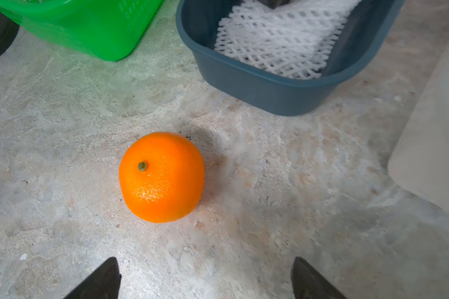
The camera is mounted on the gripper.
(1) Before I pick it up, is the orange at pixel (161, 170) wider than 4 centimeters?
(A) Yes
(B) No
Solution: A
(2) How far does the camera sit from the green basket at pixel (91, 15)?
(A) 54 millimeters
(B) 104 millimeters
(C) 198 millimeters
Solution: C
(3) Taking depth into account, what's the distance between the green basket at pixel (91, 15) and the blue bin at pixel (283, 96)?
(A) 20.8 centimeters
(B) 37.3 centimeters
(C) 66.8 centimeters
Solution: A
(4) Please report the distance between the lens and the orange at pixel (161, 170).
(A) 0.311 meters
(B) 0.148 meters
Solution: B
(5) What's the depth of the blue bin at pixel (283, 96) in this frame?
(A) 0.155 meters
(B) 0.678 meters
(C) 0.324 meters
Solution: A
